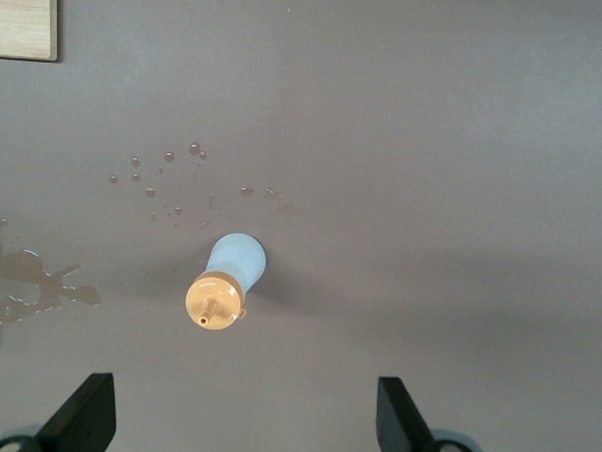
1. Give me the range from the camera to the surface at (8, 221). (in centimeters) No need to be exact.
I'd say 57 cm.
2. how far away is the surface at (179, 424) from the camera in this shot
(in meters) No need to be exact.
Roughly 0.63 m from the viewpoint.
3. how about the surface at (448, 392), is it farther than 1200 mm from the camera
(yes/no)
no
